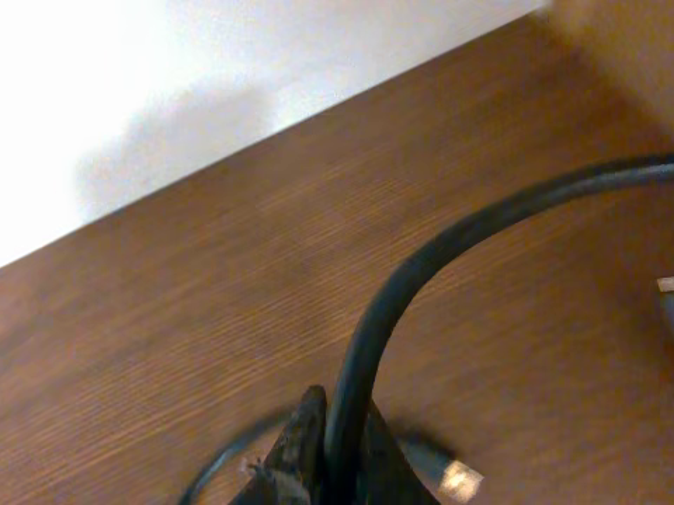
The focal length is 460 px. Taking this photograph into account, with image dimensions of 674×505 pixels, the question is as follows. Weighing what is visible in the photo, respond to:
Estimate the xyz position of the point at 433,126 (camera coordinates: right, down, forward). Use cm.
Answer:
(6.0, -7.9, 28.4)

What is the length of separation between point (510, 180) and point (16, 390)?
304mm

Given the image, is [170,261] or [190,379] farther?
[170,261]

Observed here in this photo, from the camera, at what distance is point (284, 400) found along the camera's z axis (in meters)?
0.225

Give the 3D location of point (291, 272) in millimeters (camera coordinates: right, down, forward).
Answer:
(-26, 11, 257)

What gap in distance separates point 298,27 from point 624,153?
194 mm

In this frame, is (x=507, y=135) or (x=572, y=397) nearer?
(x=572, y=397)

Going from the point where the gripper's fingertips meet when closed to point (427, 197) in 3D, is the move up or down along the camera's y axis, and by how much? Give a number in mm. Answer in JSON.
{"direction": "up", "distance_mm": 66}

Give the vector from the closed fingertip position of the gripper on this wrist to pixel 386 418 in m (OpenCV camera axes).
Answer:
(0.023, 0.043, 0.117)

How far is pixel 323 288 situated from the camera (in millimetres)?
249

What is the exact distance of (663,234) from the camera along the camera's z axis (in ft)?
0.738

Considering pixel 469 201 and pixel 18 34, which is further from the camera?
pixel 469 201

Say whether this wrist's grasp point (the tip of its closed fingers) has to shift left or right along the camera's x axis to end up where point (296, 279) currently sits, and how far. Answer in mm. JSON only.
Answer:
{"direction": "left", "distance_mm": 23}

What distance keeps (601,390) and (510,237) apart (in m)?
0.084

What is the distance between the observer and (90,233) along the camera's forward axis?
29.8 centimetres

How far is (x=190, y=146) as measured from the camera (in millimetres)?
283

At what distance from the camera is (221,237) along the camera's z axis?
0.909 feet

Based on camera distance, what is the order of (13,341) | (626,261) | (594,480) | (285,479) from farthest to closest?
(13,341) → (626,261) → (594,480) → (285,479)

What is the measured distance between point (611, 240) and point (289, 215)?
17.5cm

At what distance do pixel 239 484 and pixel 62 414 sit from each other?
109 millimetres

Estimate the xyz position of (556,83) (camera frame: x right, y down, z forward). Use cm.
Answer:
(13.7, -10.6, 28.1)

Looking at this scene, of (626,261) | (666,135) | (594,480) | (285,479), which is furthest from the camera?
(666,135)

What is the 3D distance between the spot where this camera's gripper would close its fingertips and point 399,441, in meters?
0.126

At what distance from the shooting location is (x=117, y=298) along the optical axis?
272mm

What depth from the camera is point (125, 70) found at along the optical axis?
0.229 metres

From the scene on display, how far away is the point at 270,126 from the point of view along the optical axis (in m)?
0.298

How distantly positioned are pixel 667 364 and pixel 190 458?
0.737 ft
